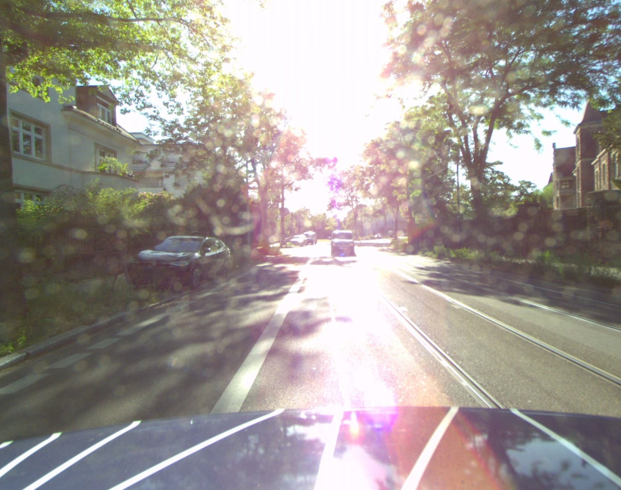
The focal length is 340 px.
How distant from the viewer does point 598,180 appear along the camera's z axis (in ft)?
152

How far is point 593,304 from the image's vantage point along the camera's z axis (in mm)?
7152

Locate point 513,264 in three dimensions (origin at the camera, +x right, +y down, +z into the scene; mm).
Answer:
(7841, 756, 12379)

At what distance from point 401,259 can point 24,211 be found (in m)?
18.1

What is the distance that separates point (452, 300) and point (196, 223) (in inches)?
918

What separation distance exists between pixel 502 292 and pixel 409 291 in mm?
2538

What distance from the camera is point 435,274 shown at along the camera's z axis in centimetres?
1334

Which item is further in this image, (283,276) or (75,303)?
(283,276)

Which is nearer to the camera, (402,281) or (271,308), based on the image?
(271,308)

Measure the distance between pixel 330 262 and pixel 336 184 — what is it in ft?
182

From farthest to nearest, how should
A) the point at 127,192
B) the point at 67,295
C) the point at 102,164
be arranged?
the point at 127,192 → the point at 102,164 → the point at 67,295

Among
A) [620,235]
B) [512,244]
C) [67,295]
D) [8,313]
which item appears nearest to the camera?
[8,313]

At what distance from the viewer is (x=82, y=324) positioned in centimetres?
657

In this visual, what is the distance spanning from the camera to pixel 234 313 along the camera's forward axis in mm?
7762

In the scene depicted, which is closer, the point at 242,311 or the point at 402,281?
the point at 242,311

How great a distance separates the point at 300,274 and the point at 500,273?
8033 millimetres

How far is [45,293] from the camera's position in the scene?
725cm

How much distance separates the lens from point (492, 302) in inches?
308

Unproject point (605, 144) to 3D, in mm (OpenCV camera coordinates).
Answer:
(13711, -4638, 14429)

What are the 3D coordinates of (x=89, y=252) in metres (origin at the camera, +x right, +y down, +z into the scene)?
(-8.20, 0.26, 13.58)

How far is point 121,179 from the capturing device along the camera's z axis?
21093 millimetres

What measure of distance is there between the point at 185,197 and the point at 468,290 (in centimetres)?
3063

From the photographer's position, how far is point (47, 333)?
230 inches
